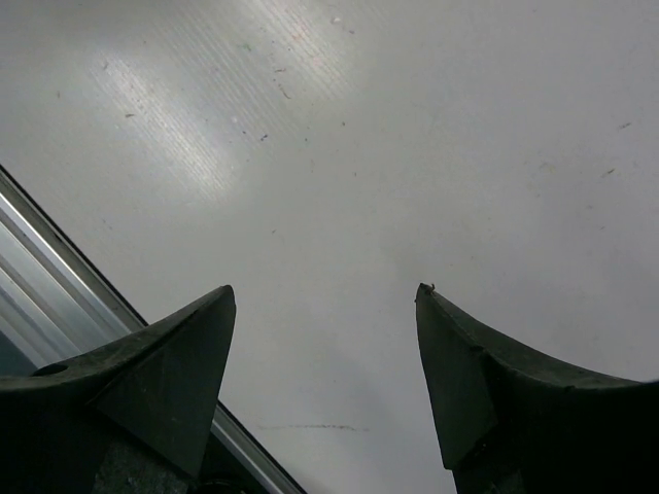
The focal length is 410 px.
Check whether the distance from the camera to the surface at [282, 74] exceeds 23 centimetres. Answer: Yes.
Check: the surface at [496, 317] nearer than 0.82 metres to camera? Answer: Yes.
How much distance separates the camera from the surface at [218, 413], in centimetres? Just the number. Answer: 36.0
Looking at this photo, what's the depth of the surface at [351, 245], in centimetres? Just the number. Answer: 33.0
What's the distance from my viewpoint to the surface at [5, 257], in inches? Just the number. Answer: 13.3
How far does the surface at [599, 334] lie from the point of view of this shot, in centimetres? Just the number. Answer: 33.5
